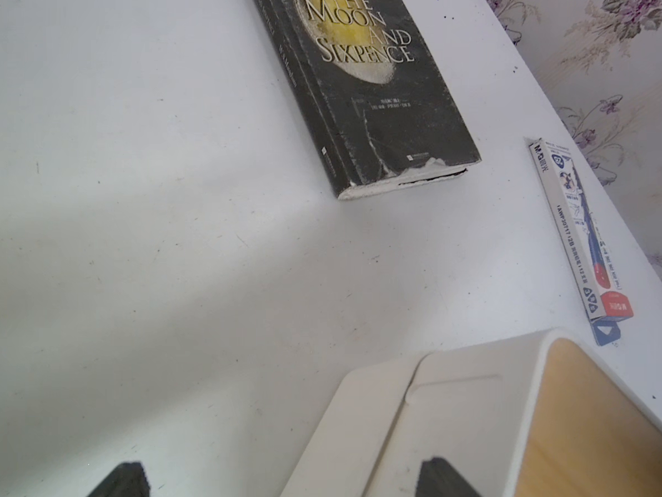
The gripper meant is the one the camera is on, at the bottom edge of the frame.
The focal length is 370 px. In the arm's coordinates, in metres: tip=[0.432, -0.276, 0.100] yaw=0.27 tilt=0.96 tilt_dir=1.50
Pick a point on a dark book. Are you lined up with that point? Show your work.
Dark book: pixel (389, 132)
Going straight down, the gripper lands at: (201, 461)
Gap right in the image ≈ 0.118 m
Gap up in the image ≈ 0.205 m
Image right, in the arm's axes = (cos(yaw), sin(yaw)) = (cos(0.27), sin(0.27)) = (0.964, 0.267)
Image up, in the arm's axes = (-sin(yaw), cos(yaw)) = (-0.267, 0.964)
Move = gap right · image right + gap up · image up = 0.118 · (0.964, 0.267) + 0.205 · (-0.267, 0.964) = (0.059, 0.229) m
New position = tip + move = (0.432, -0.276) + (0.059, 0.229) = (0.491, -0.047) m
Length of the move = √(0.059² + 0.229²) = 0.236 m
Lined up (within 0.02 m)? 0.236 ≥ 0.02, so no
